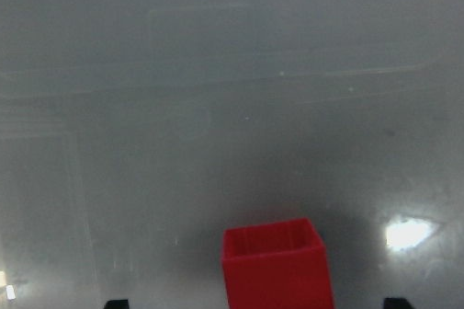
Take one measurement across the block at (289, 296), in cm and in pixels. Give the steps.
True size ≈ 3.0 cm
Opposite edges: (228, 306), (332, 290)
Apparent size = √((332 - 228)² + (306 - 290)²) = 105 px
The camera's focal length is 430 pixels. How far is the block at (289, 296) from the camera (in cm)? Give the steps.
Depth = focal length · true size / apparent size = 430 · 3.0 / 105 = 12.3 cm
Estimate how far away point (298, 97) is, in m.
0.16
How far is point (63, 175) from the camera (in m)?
0.16
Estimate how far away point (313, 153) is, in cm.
15.8
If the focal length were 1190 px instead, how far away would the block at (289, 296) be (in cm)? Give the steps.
Depth = focal length · true size / apparent size = 1190 · 3.0 / 105 = 34.0 cm
